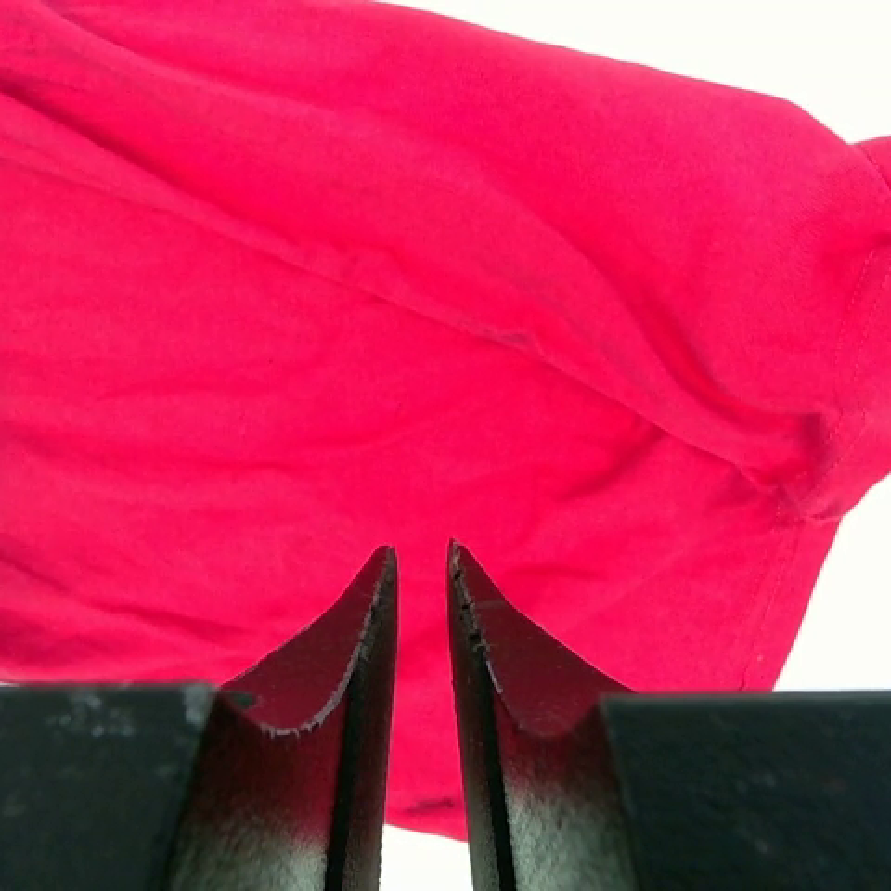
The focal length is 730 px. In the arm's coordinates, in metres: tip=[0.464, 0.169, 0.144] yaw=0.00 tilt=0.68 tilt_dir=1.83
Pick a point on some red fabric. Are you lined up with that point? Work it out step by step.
Red fabric: at (219, 297)
Spot straight below the gripper: (495, 431)
Offset right in the image ≈ -0.106 m
Offset up in the image ≈ 0.048 m
Image right, in the arm's axes = (cos(yaw), sin(yaw)) = (cos(0.00), sin(0.00)) = (1.000, 0.000)
Image up, in the arm's axes = (-sin(yaw), cos(yaw)) = (0.000, 1.000)
Move = offset right * image right + offset up * image up = -0.106 * (1.000, 0.000) + 0.048 * (0.000, 1.000) = (-0.106, 0.048) m
Goal = tip + move = (0.464, 0.169) + (-0.106, 0.048) = (0.358, 0.217) m
Distance to move = sqrt((-0.106)^2 + 0.048^2) = 0.116 m
Lined up (within 0.02 m)? 0.116 >= 0.02, so no
